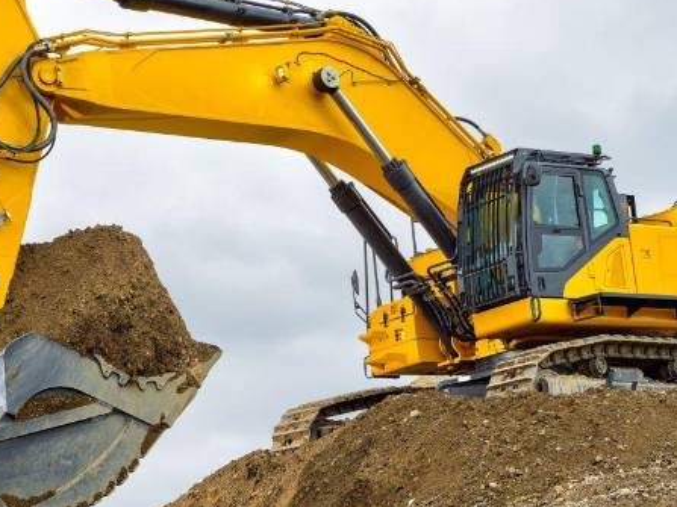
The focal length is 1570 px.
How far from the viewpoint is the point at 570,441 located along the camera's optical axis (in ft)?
35.4

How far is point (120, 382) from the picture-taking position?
9.67 m

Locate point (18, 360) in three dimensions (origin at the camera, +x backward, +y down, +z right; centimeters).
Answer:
(-933, 64, -189)

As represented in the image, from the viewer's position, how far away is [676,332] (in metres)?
13.8

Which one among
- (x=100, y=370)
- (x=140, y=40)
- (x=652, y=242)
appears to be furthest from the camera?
(x=652, y=242)

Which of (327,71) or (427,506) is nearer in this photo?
(427,506)

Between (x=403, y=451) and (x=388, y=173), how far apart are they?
10.4 feet

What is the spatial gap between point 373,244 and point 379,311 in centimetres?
74

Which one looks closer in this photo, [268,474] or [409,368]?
[268,474]

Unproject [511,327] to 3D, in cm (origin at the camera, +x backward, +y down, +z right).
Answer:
(-1300, 62, 144)

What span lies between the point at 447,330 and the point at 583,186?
70.4 inches

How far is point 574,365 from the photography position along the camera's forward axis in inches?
505

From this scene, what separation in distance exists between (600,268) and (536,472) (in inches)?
132

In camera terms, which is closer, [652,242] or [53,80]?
[53,80]

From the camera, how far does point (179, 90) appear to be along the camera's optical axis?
11.7m

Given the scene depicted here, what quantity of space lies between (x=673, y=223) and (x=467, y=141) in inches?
78.1

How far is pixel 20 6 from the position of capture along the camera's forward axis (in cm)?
1089

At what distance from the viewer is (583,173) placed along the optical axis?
13.5 m

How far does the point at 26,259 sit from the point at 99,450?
1.48 m

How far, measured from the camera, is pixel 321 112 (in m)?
13.0

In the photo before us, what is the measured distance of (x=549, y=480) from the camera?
10291mm

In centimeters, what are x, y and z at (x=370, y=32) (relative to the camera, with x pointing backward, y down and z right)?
(-1362, -192, 28)

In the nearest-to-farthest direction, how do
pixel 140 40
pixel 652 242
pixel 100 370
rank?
pixel 100 370 → pixel 140 40 → pixel 652 242
